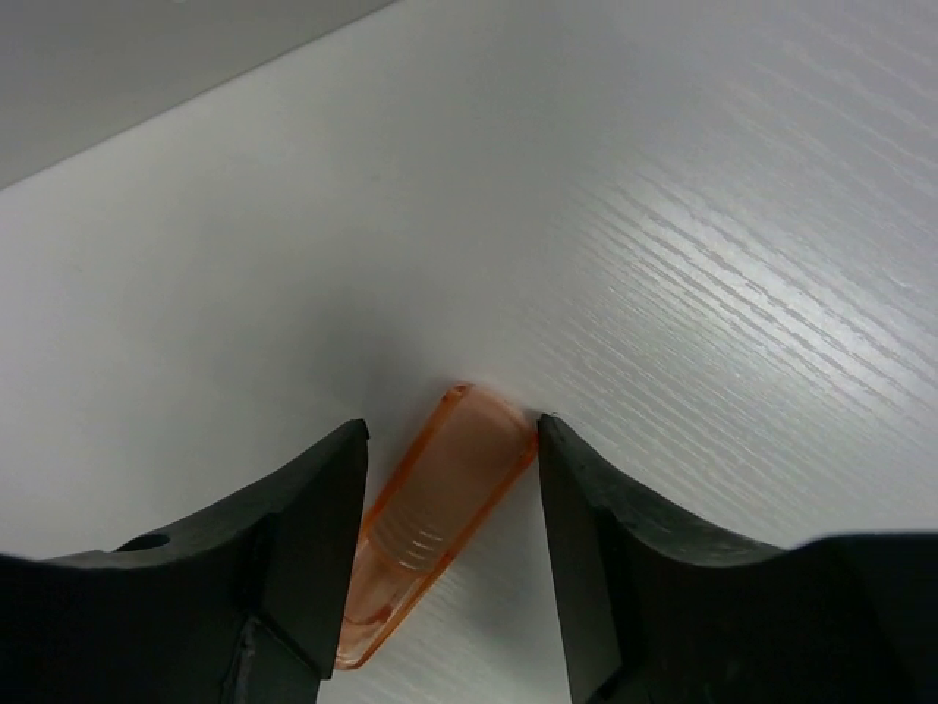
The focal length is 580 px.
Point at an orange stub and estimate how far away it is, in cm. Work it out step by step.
Position in the image: (477, 443)
Edges: (378, 498), (452, 558)
Size in the image = √((452 - 378)² + (558 - 498)²) = 95 px
Real size ≈ 2.5 cm
Depth = focal length · real size / size in the image = 580 · 2.5 / 95 = 15.3 cm
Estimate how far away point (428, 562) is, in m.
0.15
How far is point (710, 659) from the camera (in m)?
0.05
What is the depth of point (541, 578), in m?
0.15
